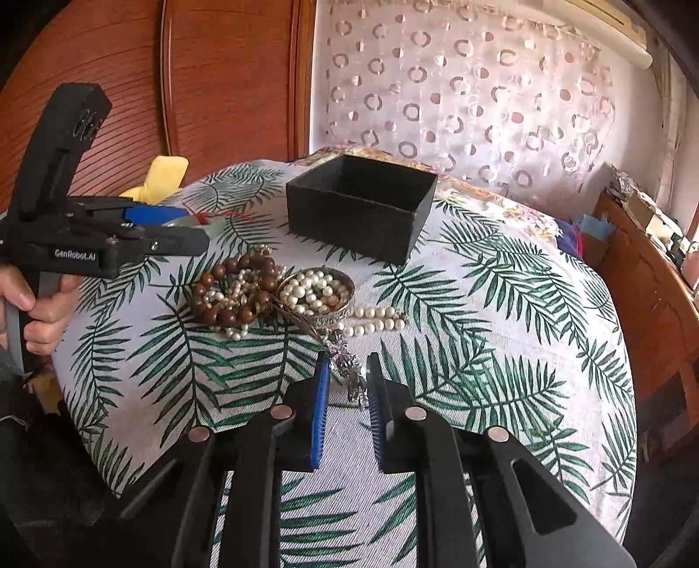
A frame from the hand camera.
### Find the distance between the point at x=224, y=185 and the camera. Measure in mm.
I'd estimate 380 mm.

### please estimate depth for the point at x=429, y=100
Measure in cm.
About 152.5 cm from the camera.

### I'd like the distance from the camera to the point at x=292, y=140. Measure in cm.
125.5 cm.

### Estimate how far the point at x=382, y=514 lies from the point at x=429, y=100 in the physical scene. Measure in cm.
Approximately 216.9 cm.

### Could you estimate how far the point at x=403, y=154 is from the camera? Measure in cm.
Its depth is about 190.4 cm.

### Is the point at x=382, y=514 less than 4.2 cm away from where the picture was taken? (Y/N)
N

